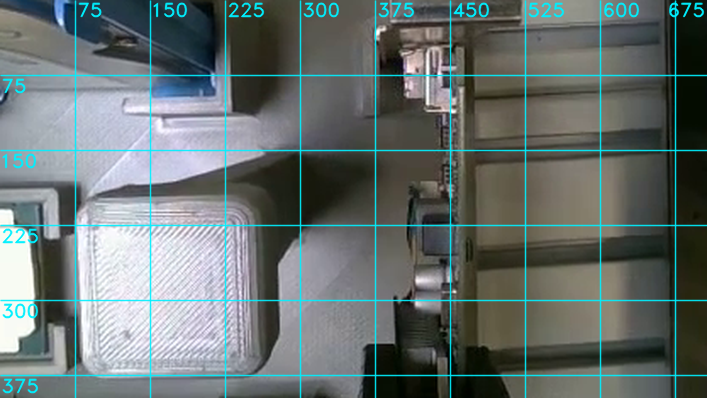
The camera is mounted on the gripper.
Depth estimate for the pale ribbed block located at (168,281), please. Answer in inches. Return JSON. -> {"answer_in": 3.9}
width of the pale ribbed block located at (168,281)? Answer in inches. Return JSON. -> {"answer_in": 1.2}
